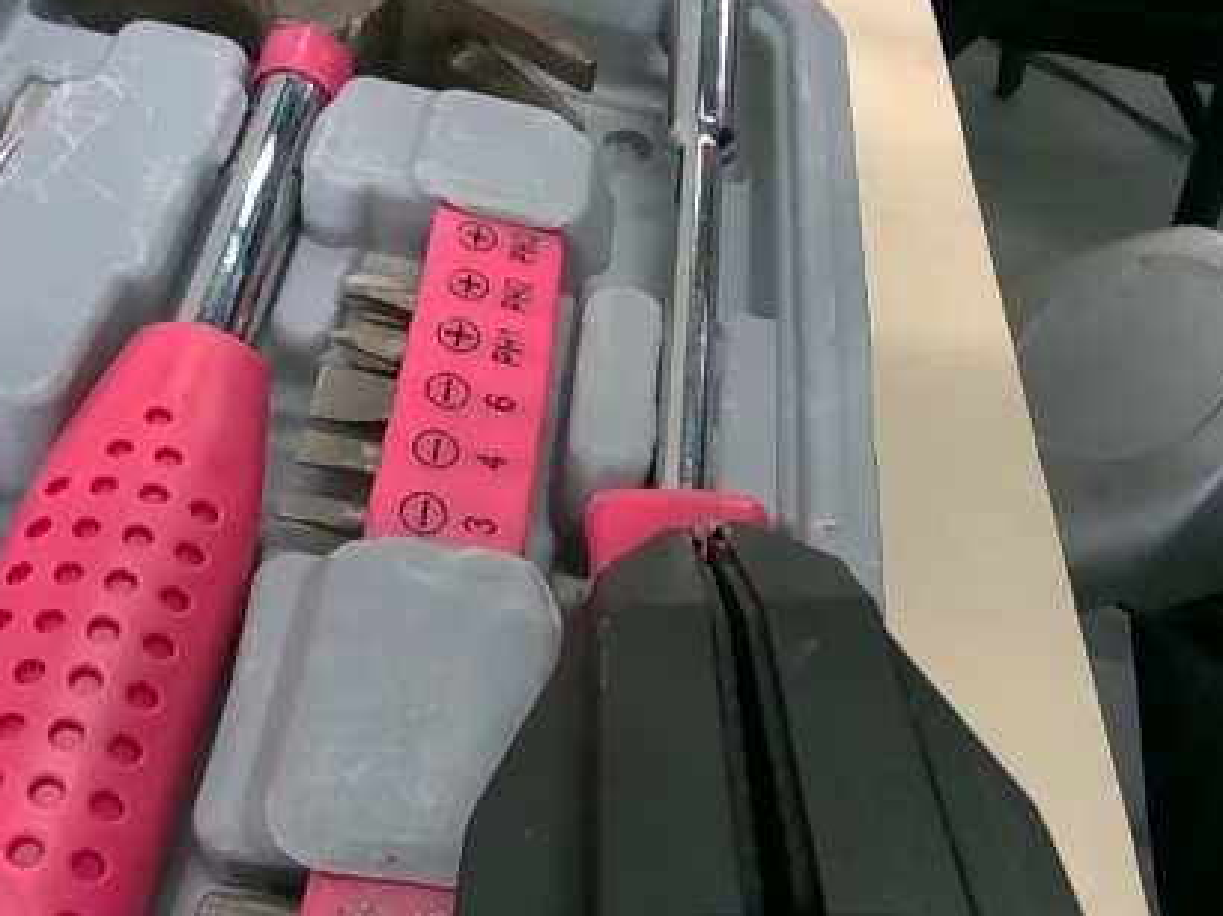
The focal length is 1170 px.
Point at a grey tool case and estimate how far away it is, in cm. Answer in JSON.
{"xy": [845, 198], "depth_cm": 15.4}
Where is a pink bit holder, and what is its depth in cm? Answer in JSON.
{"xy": [487, 362], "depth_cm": 12.3}
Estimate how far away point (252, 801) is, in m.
0.094
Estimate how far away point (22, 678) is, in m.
0.095
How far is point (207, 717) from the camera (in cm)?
10.2
